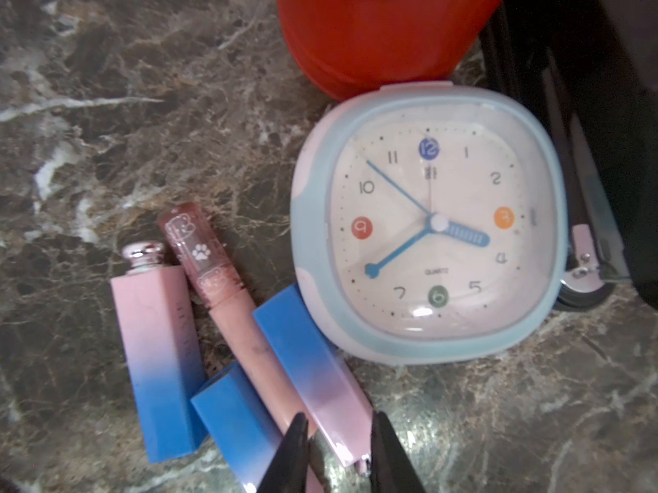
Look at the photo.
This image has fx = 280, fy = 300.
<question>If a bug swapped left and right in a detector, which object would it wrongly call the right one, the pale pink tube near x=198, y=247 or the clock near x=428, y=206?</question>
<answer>The pale pink tube</answer>
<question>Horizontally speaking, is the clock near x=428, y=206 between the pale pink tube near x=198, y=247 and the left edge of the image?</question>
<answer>No</answer>
